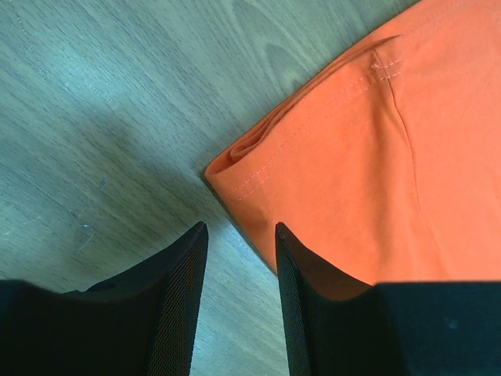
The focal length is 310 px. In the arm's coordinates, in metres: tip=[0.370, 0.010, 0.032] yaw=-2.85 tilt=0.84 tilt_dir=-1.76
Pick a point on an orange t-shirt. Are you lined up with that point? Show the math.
Orange t-shirt: pixel (376, 162)
Going straight down, the gripper lands at: (225, 222)
Offset right in the picture ≈ 0.105 m
Offset up in the picture ≈ 0.029 m
Picture right, in the arm's axes = (cos(yaw), sin(yaw)) = (cos(-2.85), sin(-2.85)) = (-0.958, -0.287)
Picture up, in the arm's axes = (-sin(yaw), cos(yaw)) = (0.287, -0.958)
Move = offset right × picture right + offset up × picture up = 0.105 × (-0.958, -0.287) + 0.029 × (0.287, -0.958) = (-0.092, -0.058) m
Target = tip + move = (0.370, 0.010) + (-0.092, -0.058) = (0.278, -0.048) m
Length of the move = √((-0.092)² + (-0.058)²) = 0.109 m
Lined up (within 0.02 m)? 0.109 ≥ 0.02, so no
